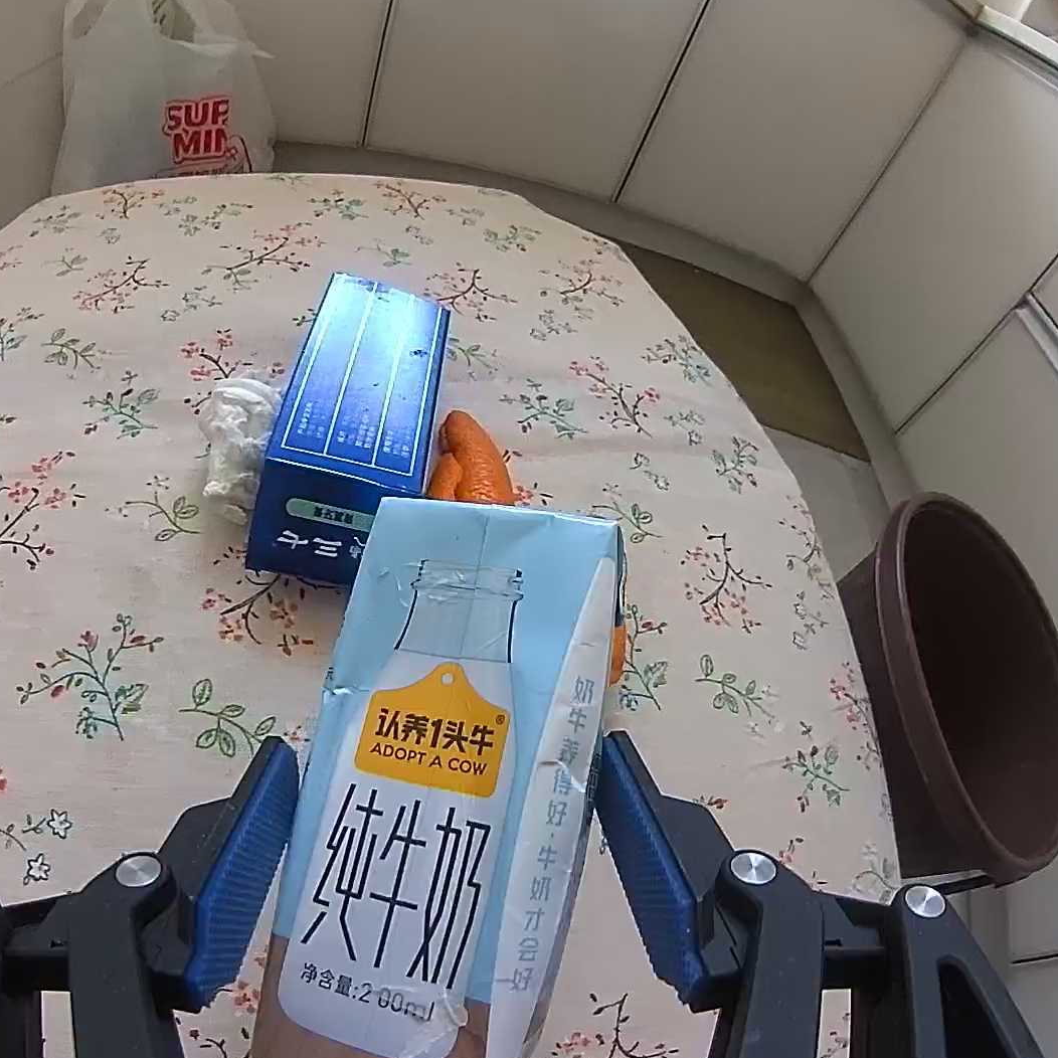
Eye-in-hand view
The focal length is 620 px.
### Between the brown trash bin and the blue box at pixel x=354, y=427, which is nearer the lens? Tell me briefly.
It looks like the blue box is nearer.

### Give the depth of the white tissue at pixel x=236, y=418 relative to the camera. Tell me briefly.
Depth: 217 mm.

### gripper aperture needed for the blue box at pixel x=354, y=427? Tell me briefly.
57 mm

